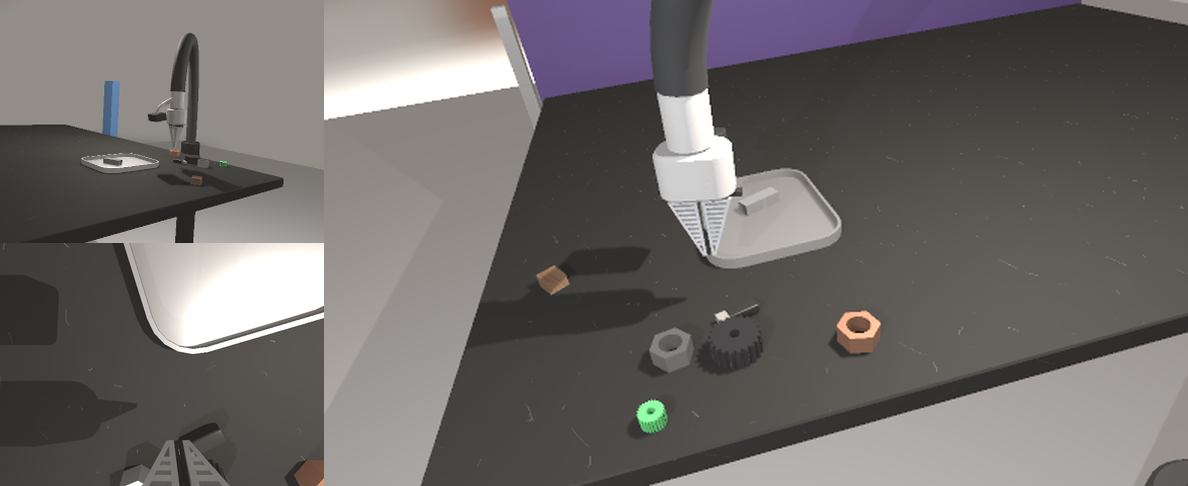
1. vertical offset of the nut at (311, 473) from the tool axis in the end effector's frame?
down by 7.2 centimeters
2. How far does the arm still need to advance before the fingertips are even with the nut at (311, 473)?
4.6 centimeters
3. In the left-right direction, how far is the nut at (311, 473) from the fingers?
right by 14.2 centimeters
